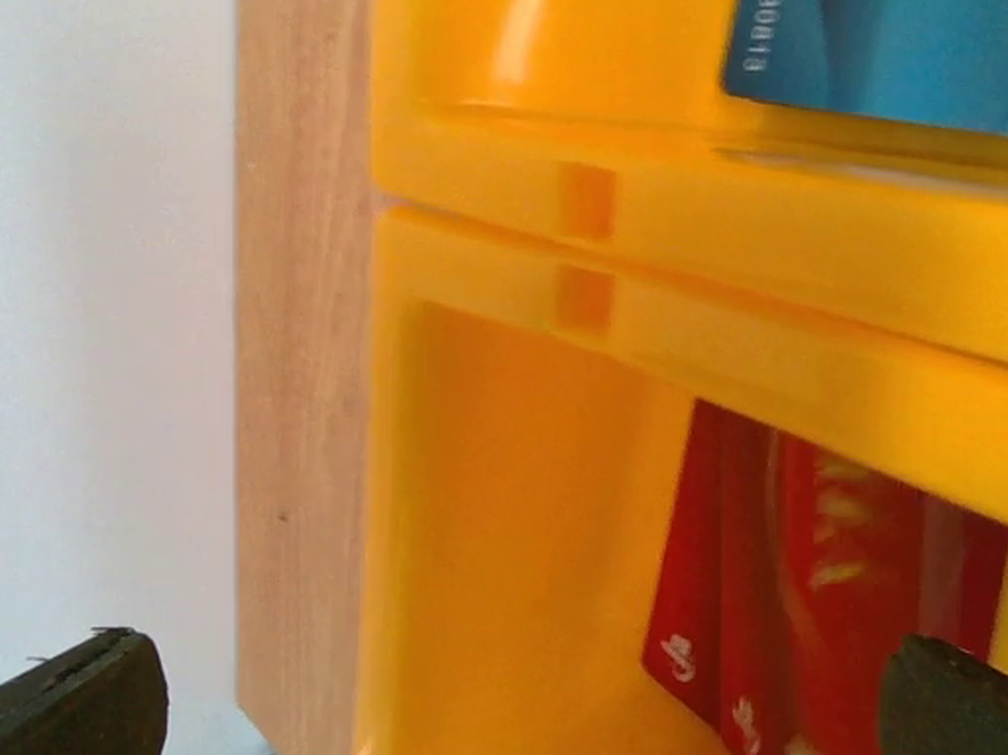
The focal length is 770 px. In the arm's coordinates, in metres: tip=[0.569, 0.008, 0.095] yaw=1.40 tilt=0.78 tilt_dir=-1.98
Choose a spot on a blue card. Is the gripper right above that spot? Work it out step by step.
Blue card: pixel (936, 18)
Spot straight below the gripper: (770, 523)
Error right in the picture ≈ 0.019 m
Error up in the picture ≈ 0.080 m
Picture right, in the arm's axes = (cos(yaw), sin(yaw)) = (cos(1.40), sin(1.40)) = (0.170, 0.985)
Picture up, in the arm's axes = (-sin(yaw), cos(yaw)) = (-0.985, 0.170)
Move = error right · picture right + error up · picture up = 0.019 · (0.170, 0.985) + 0.080 · (-0.985, 0.170) = (-0.076, 0.032) m
Goal = tip + move = (0.569, 0.008) + (-0.076, 0.032) = (0.493, 0.040) m
Distance to move = √((-0.076)² + 0.032²) = 0.082 m
Lined up (within 0.02 m)? 0.082 ≥ 0.02, so no
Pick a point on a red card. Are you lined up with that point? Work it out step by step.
Red card: pixel (820, 665)
Spot straight below the gripper: (770, 523)
Error right in the picture ≈ 0.012 m
Error up in the picture ≈ -0.025 m
Picture right, in the arm's axes = (cos(yaw), sin(yaw)) = (cos(1.40), sin(1.40)) = (0.170, 0.985)
Picture up, in the arm's axes = (-sin(yaw), cos(yaw)) = (-0.985, 0.170)
Move = error right · picture right + error up · picture up = 0.012 · (0.170, 0.985) + (-0.025) · (-0.985, 0.170) = (0.027, 0.008) m
Goal = tip + move = (0.569, 0.008) + (0.027, 0.008) = (0.596, 0.016) m
Distance to move = √(0.027² + 0.008²) = 0.028 m
Lined up (within 0.02 m)? 0.028 ≥ 0.02, so no
